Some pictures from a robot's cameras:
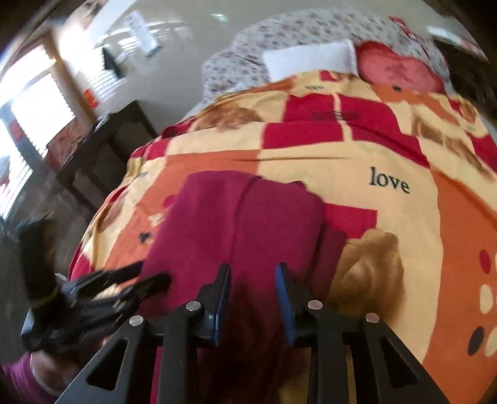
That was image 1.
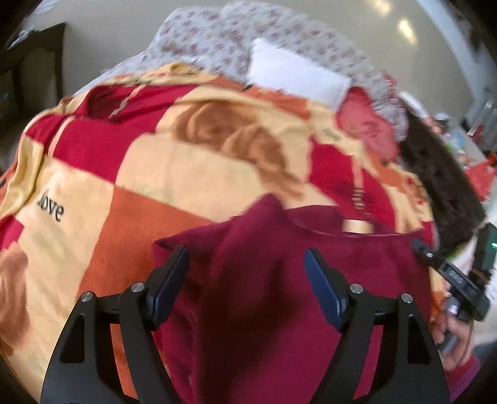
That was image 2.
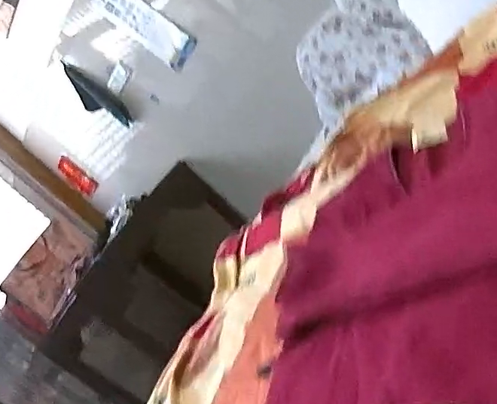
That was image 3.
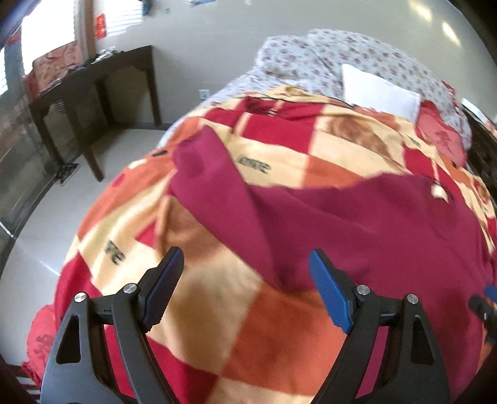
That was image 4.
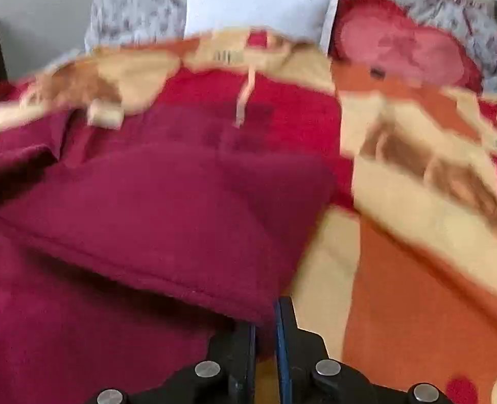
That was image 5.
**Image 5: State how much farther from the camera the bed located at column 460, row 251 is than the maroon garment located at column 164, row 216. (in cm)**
3.8

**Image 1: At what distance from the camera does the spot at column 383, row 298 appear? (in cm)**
13.3

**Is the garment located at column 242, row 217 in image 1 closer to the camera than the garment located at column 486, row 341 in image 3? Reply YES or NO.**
YES.

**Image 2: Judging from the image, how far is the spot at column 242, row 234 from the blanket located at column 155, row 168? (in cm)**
9.9

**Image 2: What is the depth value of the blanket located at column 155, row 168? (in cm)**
16.0

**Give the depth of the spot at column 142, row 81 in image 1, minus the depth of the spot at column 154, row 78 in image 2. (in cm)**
82.2

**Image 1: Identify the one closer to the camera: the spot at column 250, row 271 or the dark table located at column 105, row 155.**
spot at column 250, row 271

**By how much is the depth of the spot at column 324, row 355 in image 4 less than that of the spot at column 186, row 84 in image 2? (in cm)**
14.5

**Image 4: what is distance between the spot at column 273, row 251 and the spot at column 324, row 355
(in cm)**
12.7

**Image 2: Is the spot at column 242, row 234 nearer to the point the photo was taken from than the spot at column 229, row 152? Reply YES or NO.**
YES.

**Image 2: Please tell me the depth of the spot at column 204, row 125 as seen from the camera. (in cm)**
23.4

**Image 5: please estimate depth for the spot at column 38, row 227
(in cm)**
17.2

